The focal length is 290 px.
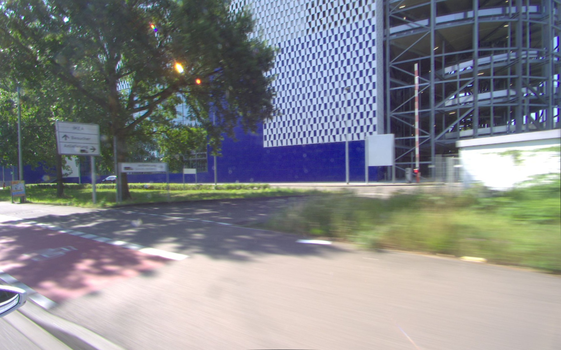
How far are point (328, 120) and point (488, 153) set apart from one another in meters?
25.1

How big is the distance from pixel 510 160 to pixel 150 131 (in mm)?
20610

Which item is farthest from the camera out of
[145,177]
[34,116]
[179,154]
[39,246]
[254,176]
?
[145,177]

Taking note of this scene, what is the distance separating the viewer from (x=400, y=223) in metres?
5.06

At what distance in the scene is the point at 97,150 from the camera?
44.0 feet

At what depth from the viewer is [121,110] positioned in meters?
14.2

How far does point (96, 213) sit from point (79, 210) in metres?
1.72

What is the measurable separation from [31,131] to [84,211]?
56.0 ft

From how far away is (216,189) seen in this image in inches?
977

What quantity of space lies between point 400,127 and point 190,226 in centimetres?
4578

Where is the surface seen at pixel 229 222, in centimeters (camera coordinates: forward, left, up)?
(811, 145, -113)

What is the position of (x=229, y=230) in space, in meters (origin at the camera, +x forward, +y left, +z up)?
(6.89, 1.23, -1.17)

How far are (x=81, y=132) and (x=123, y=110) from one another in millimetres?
2127

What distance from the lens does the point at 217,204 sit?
12981 mm

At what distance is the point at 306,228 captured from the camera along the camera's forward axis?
645cm

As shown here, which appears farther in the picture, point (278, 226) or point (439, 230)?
point (278, 226)

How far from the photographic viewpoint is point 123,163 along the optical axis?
13.5 m

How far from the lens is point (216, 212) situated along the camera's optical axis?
10.1m

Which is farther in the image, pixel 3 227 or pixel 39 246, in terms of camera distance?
pixel 3 227

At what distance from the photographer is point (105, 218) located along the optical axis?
9531 millimetres

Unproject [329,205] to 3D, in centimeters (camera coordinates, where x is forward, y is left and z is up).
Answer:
(664, -113, -57)

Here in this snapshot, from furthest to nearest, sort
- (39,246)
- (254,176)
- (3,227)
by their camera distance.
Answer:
1. (254,176)
2. (3,227)
3. (39,246)

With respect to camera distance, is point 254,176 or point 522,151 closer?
point 522,151
